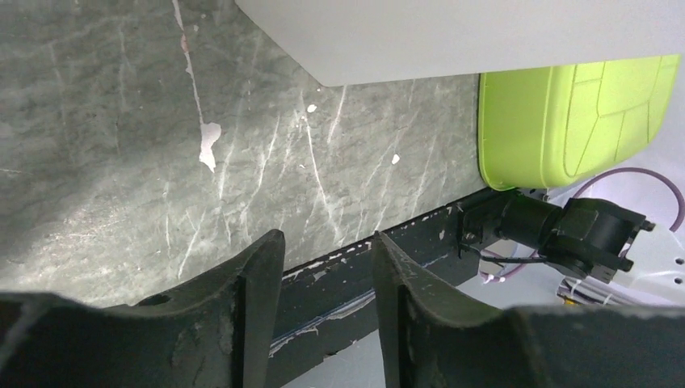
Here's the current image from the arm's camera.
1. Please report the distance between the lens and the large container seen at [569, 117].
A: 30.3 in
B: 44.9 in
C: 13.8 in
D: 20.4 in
C
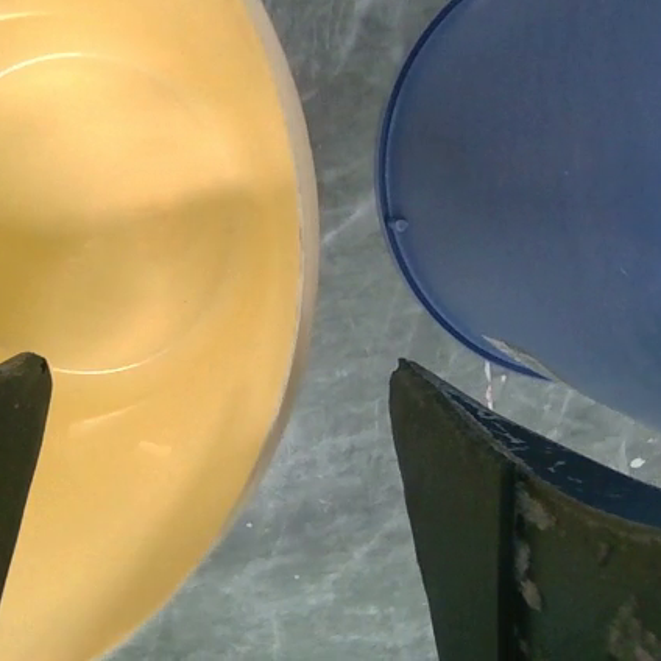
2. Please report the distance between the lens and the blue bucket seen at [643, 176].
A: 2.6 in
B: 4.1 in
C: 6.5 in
C
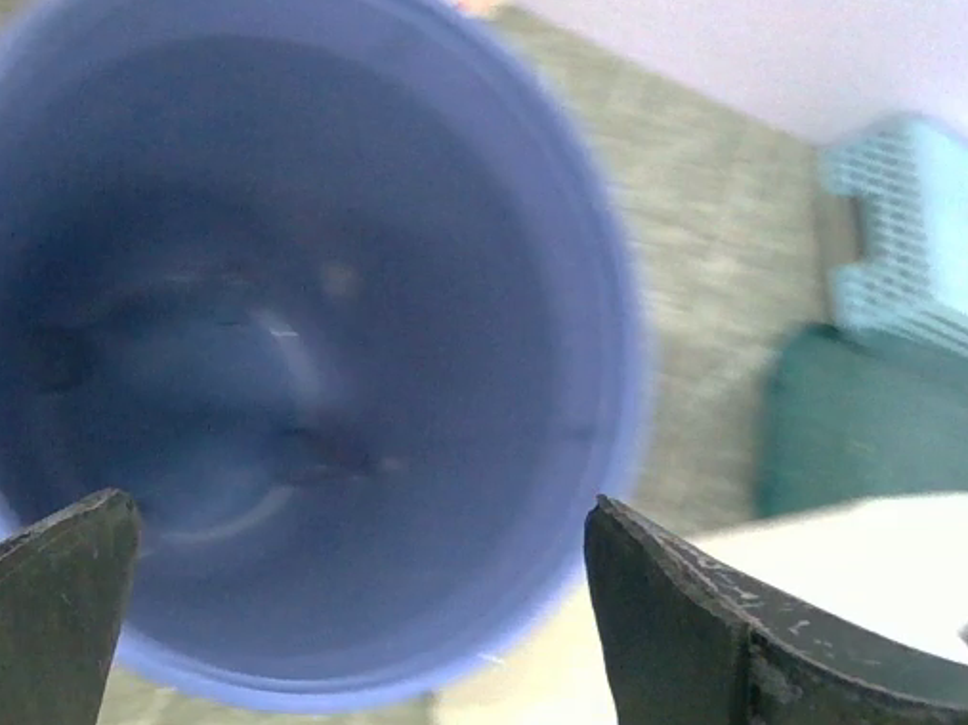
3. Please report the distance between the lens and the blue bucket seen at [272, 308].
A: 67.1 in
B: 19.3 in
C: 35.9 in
B
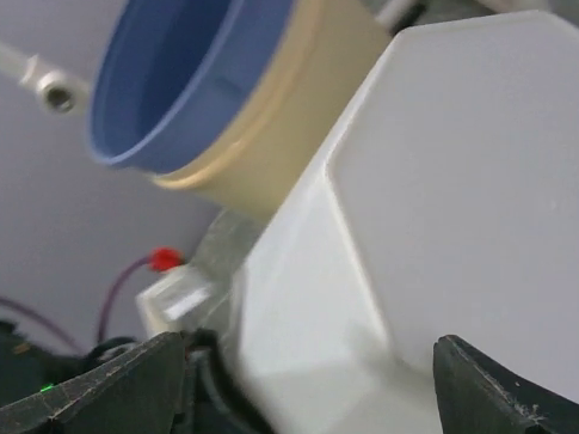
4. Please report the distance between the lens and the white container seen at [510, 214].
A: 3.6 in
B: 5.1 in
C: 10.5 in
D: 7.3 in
D
